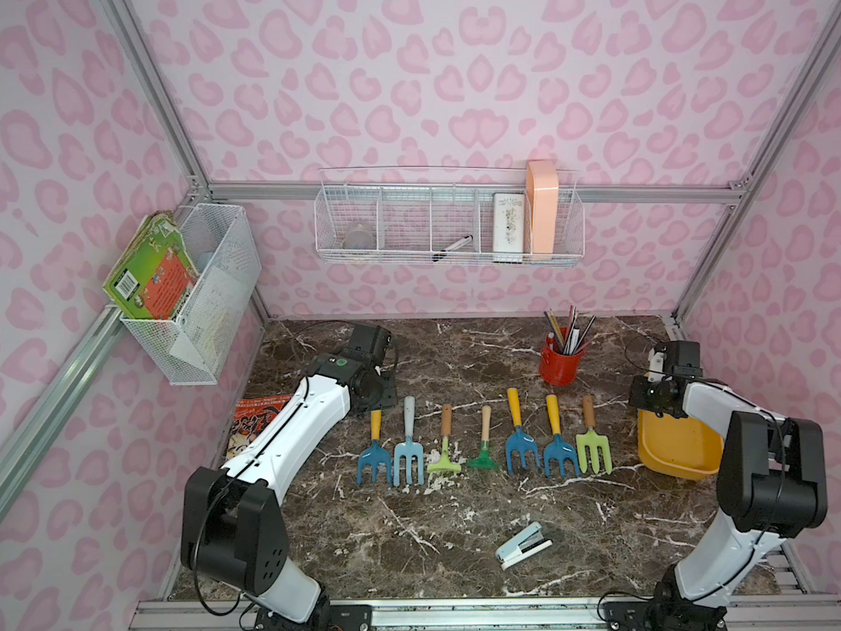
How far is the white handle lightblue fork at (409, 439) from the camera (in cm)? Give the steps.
Opposite edges: (409, 395), (409, 483)
Real span ≈ 20.7 cm
Apparent span = 483 - 395 = 88 px
Focal length ≈ 440 px
Depth = focal length · real span / apparent span = 440 · 20.7 / 88 = 103.5 cm
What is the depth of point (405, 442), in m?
0.977
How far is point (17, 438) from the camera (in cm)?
55.1
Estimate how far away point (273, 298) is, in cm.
123.2
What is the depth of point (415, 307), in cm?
126.1
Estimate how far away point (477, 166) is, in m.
0.952
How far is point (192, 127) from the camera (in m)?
0.874
